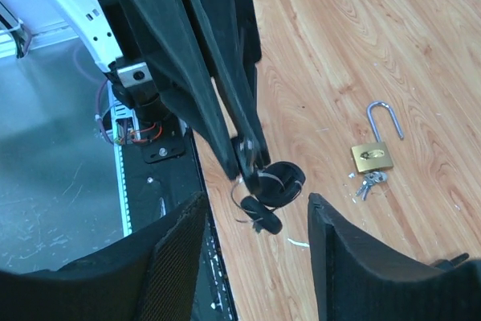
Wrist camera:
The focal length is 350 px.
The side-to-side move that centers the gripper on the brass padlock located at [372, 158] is 6.4 in to the right.
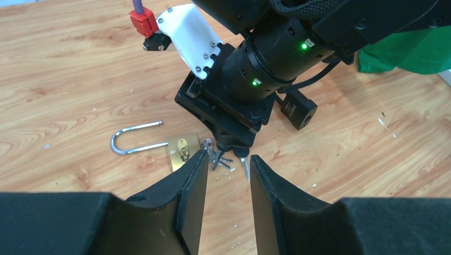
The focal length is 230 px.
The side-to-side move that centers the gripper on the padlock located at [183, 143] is 2.7 in to the left.
